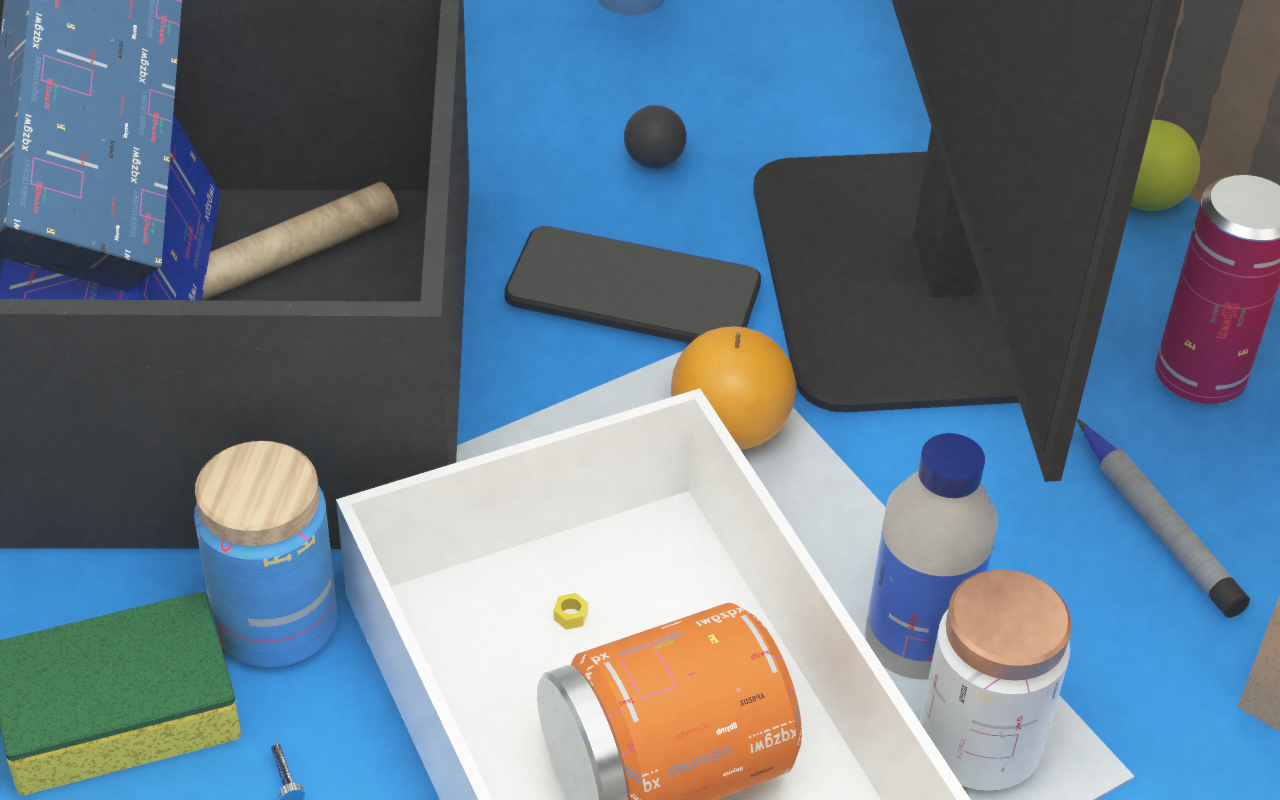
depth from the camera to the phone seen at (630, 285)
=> Approximately 1.29 m
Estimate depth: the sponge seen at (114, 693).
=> Approximately 1.04 m
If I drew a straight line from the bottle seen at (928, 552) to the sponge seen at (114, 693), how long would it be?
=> Approximately 0.40 m
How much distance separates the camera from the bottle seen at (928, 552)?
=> Approximately 1.03 m
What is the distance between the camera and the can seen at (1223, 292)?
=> Approximately 1.18 m
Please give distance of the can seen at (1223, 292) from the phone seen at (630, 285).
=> Approximately 0.34 m
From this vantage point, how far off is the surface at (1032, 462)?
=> Approximately 1.21 m
